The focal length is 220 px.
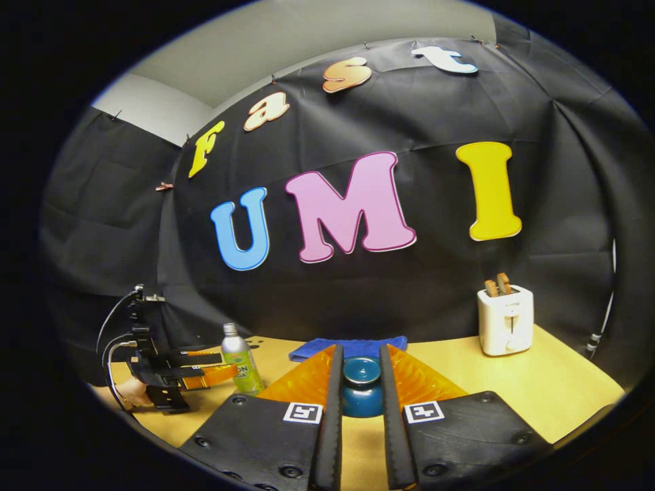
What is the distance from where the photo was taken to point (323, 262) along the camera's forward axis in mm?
710

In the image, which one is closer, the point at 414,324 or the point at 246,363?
the point at 246,363

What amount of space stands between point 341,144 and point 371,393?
0.792m

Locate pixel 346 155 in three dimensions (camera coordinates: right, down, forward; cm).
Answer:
(5.6, -34.5, 68.9)

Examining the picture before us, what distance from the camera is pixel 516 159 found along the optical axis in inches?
15.62

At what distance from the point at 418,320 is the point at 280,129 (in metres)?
1.028

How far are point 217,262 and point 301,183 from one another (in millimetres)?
579

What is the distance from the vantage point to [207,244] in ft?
3.254

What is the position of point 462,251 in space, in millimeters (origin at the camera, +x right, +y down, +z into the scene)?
(359, 16, 509)

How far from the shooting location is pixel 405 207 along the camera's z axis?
23.02 inches

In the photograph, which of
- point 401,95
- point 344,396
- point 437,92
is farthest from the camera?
point 401,95

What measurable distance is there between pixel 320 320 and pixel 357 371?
0.676m

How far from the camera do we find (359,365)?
0.102 m

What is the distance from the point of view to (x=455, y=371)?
1.130 feet

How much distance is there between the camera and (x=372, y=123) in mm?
657

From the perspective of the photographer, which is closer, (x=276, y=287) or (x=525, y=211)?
(x=525, y=211)

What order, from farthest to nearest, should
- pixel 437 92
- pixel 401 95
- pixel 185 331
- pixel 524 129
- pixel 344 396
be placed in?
1. pixel 185 331
2. pixel 401 95
3. pixel 437 92
4. pixel 524 129
5. pixel 344 396

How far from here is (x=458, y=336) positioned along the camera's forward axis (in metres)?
0.526

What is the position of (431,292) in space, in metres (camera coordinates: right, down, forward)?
(0.292, 0.154, 0.562)

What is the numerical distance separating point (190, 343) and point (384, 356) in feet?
4.812

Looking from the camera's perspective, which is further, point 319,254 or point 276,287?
point 276,287

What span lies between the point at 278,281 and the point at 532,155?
970 mm

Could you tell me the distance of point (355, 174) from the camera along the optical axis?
0.664 meters
